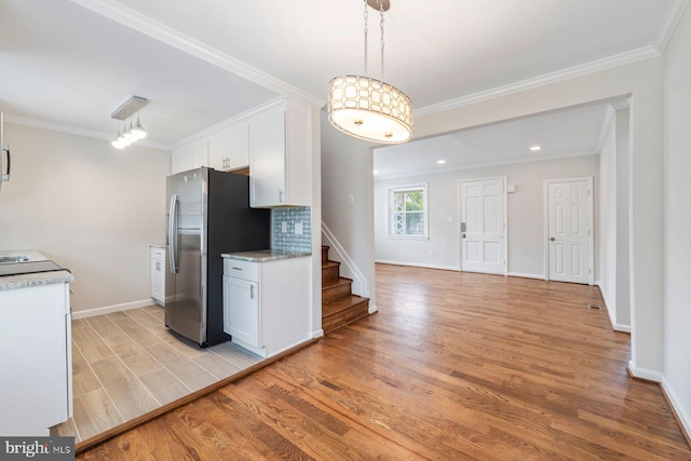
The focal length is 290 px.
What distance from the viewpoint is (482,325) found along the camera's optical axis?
345 cm

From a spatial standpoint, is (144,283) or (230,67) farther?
(144,283)

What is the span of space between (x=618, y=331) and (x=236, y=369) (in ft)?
12.9

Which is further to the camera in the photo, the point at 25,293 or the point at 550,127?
the point at 550,127

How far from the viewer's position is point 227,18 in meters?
1.80

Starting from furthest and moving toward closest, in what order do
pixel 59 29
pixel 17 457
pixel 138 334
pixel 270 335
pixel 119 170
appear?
1. pixel 119 170
2. pixel 138 334
3. pixel 270 335
4. pixel 59 29
5. pixel 17 457

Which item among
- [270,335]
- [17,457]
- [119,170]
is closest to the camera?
[17,457]

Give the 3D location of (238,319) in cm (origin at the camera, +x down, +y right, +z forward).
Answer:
(84, -102, 278)

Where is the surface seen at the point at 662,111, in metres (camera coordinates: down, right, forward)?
(-0.86, 2.29, 2.12)

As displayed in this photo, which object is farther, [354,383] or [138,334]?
[138,334]

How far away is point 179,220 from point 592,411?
368 cm

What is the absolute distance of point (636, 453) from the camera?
1.55 meters

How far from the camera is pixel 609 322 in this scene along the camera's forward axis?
11.4 feet

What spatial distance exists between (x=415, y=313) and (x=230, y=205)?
2678mm

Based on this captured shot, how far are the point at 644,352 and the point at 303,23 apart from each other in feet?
11.1

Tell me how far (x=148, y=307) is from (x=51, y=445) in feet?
9.51

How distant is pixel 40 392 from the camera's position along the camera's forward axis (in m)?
1.57

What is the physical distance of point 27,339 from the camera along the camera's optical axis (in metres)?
1.54

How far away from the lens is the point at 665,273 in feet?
6.91

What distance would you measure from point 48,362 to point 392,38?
2.84 m

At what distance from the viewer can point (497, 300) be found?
176 inches

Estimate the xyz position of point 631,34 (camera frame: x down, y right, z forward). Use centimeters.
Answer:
(-134, 195, 200)

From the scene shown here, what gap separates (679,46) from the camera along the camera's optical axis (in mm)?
1812
